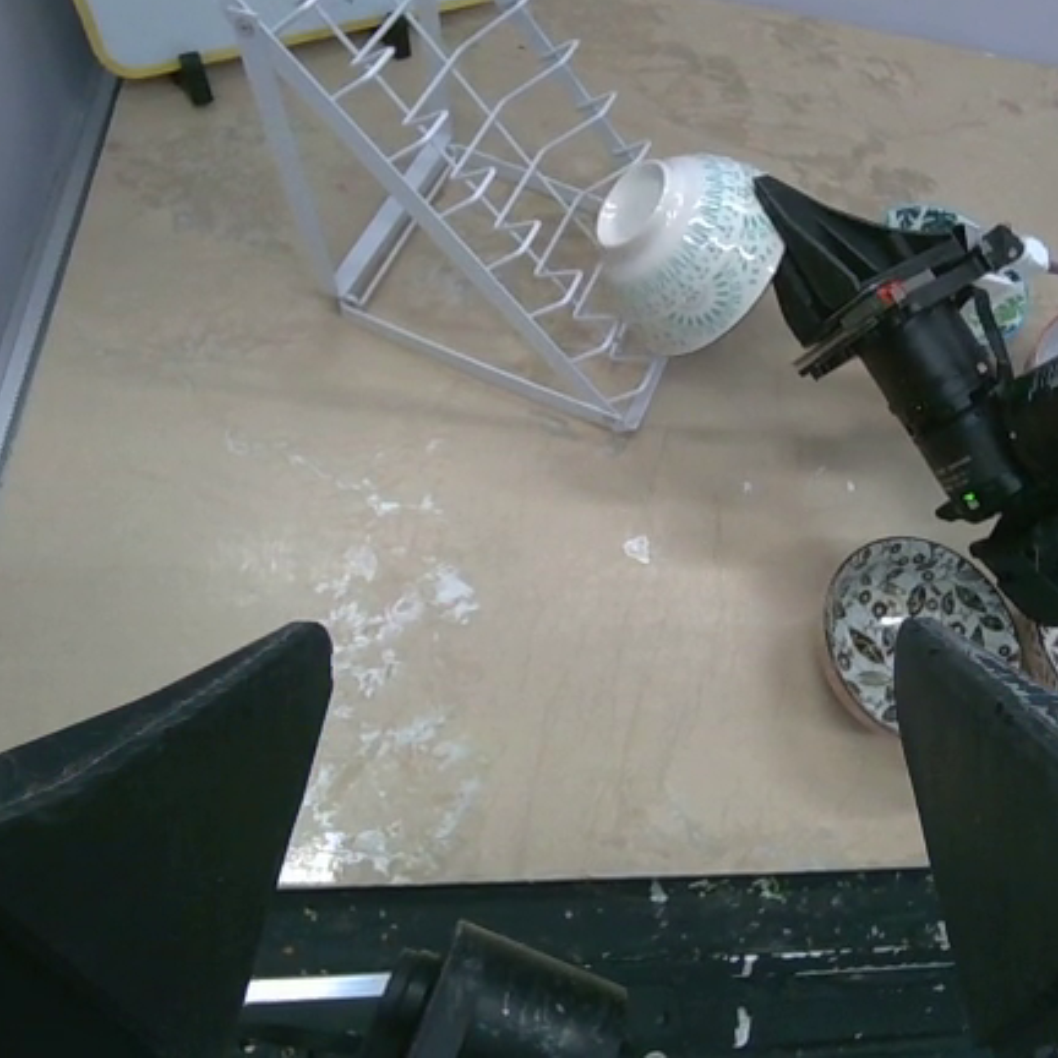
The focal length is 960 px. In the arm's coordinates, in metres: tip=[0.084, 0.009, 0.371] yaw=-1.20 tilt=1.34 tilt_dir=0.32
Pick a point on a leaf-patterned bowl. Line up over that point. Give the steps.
Leaf-patterned bowl: at (900, 579)
Spot straight below the gripper: (464, 886)
Error right in the image ≈ 0.232 m
Error up in the image ≈ 0.168 m
Image right, in the arm's axes = (cos(yaw), sin(yaw)) = (cos(-1.20), sin(-1.20)) = (0.362, -0.932)
Image up, in the arm's axes = (-sin(yaw), cos(yaw)) = (0.932, 0.362)
Move = error right × image right + error up × image up = 0.232 × (0.362, -0.932) + 0.168 × (0.932, 0.362) = (0.241, -0.155) m
Target = tip + move = (0.084, 0.009) + (0.241, -0.155) = (0.325, -0.146) m
Distance to move = √(0.241² + (-0.155)²) = 0.287 m
Lined up to begin with (within 0.02 m)? 0.287 ≥ 0.02, so no
